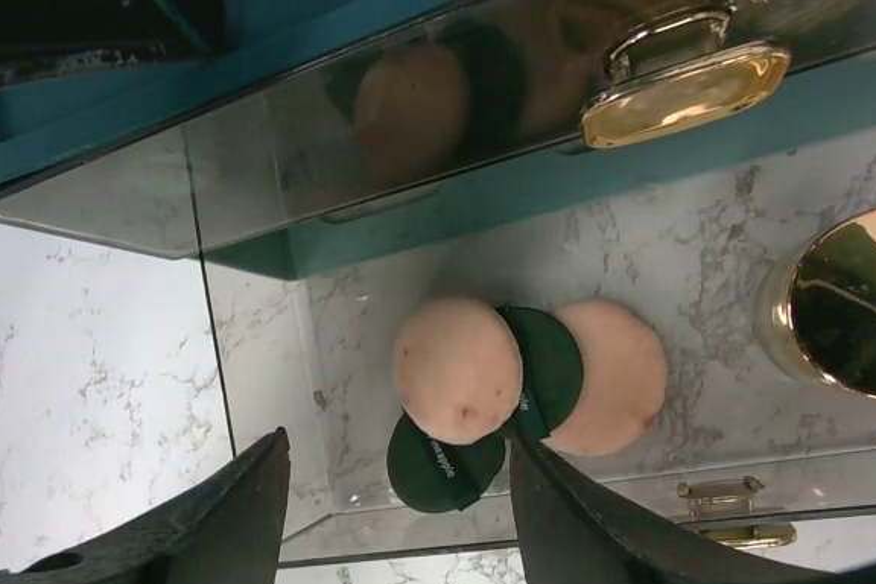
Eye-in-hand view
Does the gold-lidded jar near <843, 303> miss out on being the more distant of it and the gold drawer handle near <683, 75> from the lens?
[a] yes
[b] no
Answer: [b] no
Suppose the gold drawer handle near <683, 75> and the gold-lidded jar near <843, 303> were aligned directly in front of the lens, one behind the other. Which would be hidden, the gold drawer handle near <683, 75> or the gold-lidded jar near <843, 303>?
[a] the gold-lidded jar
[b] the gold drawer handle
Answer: [a] the gold-lidded jar
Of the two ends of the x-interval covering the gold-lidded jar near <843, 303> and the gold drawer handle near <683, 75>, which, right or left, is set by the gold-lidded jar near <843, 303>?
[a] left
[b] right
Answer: [b] right
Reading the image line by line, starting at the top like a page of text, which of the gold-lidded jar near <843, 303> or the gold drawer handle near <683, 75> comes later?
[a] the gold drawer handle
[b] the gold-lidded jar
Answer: [b] the gold-lidded jar
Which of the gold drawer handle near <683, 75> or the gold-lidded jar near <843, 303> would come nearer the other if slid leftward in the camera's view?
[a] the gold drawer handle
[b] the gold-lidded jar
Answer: [b] the gold-lidded jar
